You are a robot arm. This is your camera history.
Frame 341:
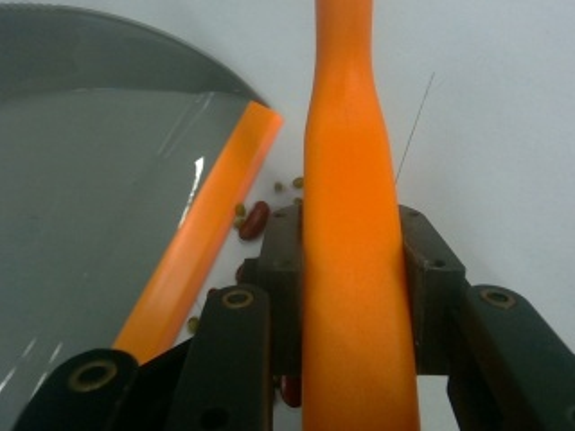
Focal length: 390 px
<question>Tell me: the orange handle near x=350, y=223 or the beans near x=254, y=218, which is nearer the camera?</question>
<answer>the orange handle</answer>
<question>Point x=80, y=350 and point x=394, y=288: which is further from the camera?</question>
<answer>point x=80, y=350</answer>
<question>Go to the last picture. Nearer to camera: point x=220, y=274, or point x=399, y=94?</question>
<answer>point x=220, y=274</answer>
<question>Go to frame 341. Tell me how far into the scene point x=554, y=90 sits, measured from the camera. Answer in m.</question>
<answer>approx. 0.191 m</answer>
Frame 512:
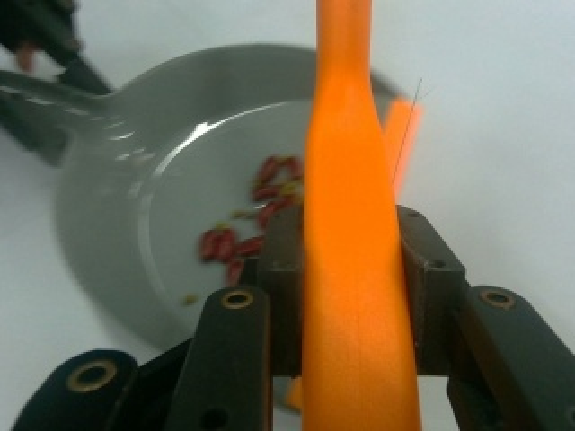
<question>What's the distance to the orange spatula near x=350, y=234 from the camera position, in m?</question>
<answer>approx. 0.088 m</answer>
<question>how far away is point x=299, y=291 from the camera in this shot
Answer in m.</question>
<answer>approx. 0.078 m</answer>
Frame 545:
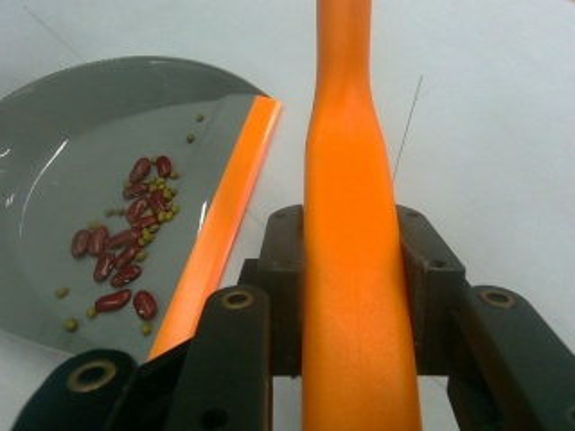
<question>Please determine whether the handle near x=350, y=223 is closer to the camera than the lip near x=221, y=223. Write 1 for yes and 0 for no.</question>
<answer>1</answer>
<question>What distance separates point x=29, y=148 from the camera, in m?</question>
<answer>approx. 0.258 m</answer>
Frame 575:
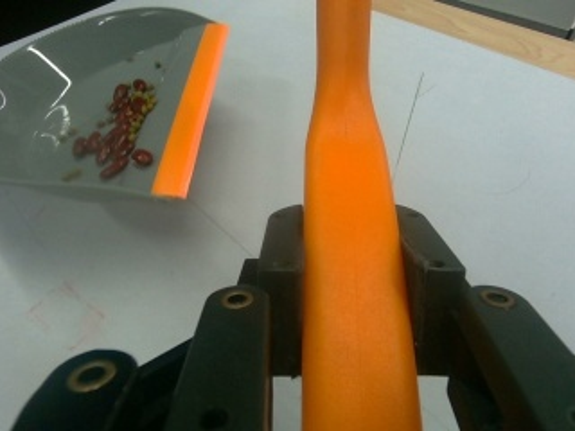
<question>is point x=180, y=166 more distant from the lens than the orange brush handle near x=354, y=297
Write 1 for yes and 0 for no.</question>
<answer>1</answer>
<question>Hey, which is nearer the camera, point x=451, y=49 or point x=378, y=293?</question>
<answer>point x=378, y=293</answer>
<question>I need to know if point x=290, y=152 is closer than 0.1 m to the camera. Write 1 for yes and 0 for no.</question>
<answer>0</answer>
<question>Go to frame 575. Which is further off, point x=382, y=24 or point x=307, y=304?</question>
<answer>point x=382, y=24</answer>
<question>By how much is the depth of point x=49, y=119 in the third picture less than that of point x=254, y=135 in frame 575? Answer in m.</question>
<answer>0.058 m</answer>
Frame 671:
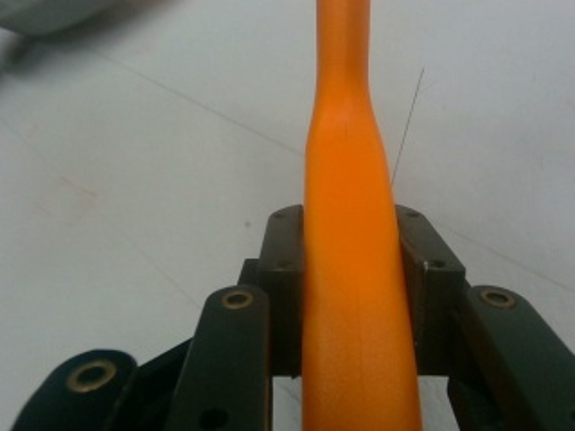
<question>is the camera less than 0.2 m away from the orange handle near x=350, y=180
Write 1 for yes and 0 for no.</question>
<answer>1</answer>
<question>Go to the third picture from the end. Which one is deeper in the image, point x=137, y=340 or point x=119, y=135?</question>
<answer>point x=119, y=135</answer>
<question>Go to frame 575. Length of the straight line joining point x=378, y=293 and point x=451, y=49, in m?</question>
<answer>approx. 0.359 m</answer>
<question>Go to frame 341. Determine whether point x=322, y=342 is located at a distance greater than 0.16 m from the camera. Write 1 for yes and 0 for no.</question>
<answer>0</answer>
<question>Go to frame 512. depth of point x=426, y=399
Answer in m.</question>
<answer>approx. 0.149 m</answer>
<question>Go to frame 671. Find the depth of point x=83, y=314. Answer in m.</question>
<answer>approx. 0.201 m</answer>
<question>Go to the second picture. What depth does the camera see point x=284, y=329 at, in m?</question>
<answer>approx. 0.079 m</answer>
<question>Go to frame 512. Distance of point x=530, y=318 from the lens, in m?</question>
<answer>approx. 0.063 m</answer>
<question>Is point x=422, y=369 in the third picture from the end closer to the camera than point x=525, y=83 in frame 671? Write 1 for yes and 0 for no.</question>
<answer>1</answer>
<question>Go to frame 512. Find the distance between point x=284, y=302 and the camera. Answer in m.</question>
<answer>approx. 0.078 m</answer>
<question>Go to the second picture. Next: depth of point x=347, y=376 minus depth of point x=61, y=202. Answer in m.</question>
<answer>approx. -0.159 m</answer>
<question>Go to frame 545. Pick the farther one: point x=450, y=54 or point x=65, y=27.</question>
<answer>point x=65, y=27</answer>
